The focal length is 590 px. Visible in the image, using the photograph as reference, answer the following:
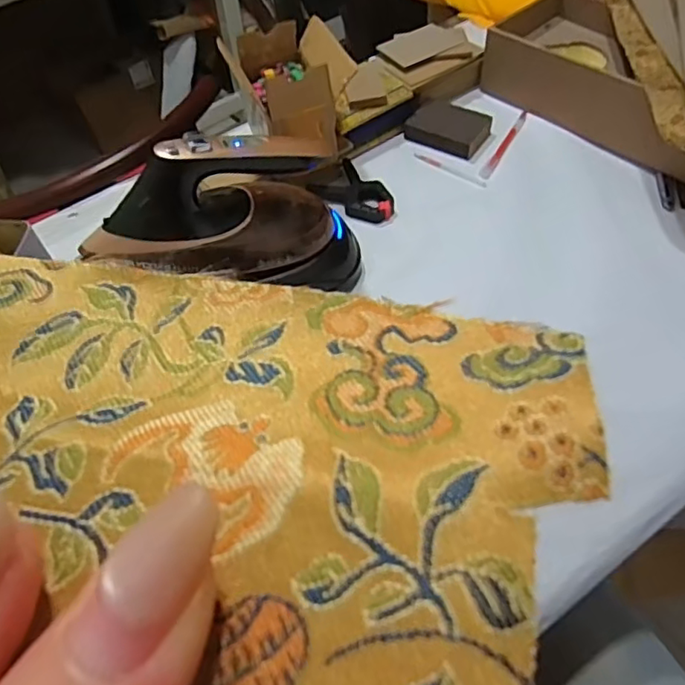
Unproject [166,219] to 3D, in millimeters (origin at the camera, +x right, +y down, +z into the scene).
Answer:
(-161, -113, 530)

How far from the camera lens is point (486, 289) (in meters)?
0.65

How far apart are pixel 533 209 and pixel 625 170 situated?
13.9 centimetres

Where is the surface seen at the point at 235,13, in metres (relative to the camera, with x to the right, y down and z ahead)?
(-0.304, -0.936, 1.634)

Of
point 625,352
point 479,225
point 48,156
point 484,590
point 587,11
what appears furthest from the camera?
point 48,156

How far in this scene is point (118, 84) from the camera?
6.374 ft

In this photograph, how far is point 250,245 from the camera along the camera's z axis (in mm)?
569

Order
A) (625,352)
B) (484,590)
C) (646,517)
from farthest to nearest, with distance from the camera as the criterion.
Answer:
(625,352) > (646,517) > (484,590)

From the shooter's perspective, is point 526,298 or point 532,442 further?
point 526,298

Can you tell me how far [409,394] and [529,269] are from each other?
606 millimetres

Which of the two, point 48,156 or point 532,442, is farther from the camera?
point 48,156

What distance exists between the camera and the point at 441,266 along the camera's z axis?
2.215ft

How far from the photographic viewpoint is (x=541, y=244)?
2.188ft

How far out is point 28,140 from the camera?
2104 mm

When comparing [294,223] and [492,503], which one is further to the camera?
[294,223]

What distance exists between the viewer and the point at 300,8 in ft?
6.33

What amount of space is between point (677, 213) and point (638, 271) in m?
0.12

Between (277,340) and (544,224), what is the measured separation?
2.112 feet

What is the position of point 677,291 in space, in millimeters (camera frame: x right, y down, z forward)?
(339, -53, 620)

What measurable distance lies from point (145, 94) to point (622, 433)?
1.94 meters

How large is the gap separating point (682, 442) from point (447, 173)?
40.8 centimetres

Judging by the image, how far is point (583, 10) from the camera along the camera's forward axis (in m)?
0.82

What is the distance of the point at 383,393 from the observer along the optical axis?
0.09 meters
